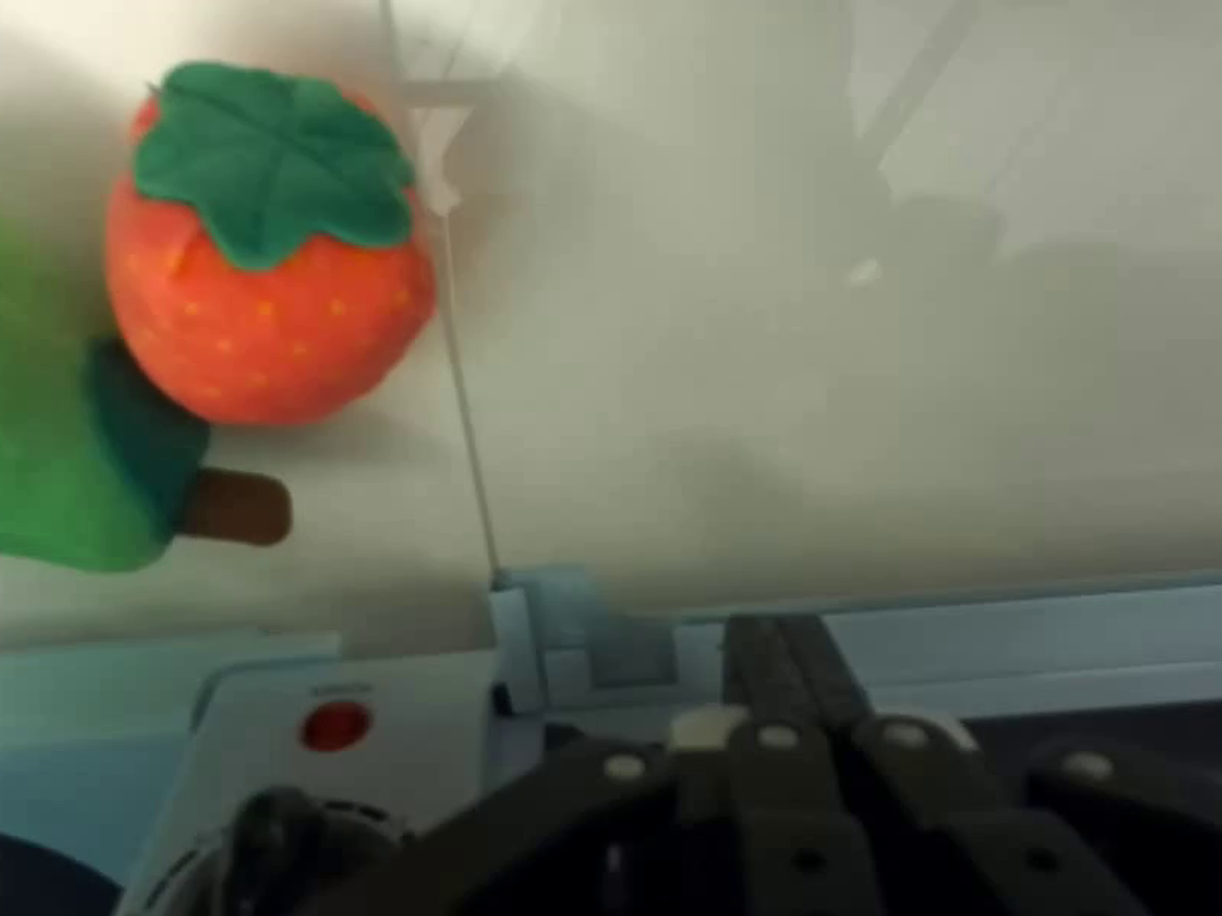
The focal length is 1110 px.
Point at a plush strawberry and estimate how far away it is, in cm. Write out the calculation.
Location: (273, 318)
Endpoints: (270, 71), (270, 426)
Span in the image = 426 - 71 = 355 px
True span ≈ 5.2 cm
Depth = focal length * true span / span in the image = 1110 * 5.2 / 355 = 16.3 cm
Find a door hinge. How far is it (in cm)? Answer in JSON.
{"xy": [538, 636], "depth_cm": 20.8}
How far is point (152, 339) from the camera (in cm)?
16.4
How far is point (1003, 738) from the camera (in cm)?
21.7
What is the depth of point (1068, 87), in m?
0.184
